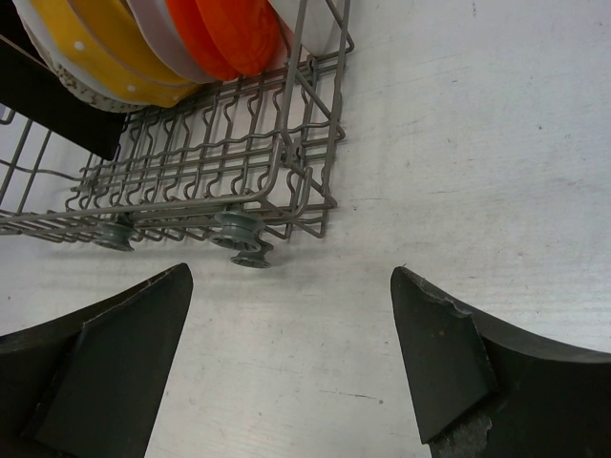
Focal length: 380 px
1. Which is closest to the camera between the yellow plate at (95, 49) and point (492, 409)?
Looks like point (492, 409).
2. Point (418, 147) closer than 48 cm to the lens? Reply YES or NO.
YES
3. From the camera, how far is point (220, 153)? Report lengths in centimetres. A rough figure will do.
Somewhere near 36 cm.
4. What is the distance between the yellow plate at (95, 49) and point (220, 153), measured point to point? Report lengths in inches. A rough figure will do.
Approximately 5 in.
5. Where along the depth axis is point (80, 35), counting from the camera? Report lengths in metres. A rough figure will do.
Maybe 0.28 m.
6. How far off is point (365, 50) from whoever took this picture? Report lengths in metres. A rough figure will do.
Roughly 0.32 m from the viewpoint.
